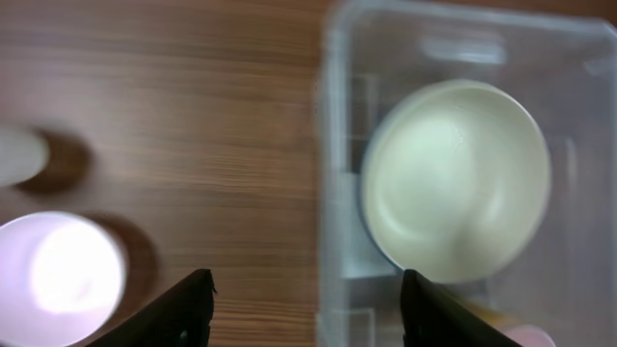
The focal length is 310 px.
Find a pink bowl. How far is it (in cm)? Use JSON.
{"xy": [60, 278], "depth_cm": 30.9}
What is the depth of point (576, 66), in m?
0.301
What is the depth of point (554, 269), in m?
0.429
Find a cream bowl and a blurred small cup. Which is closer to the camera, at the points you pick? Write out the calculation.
Cream bowl: pixel (455, 180), depth ≈ 35.7 cm
Blurred small cup: pixel (19, 154), depth ≈ 26.5 cm
Comparison: 26.5 < 35.7
Closer: blurred small cup
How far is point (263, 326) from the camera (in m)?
0.350
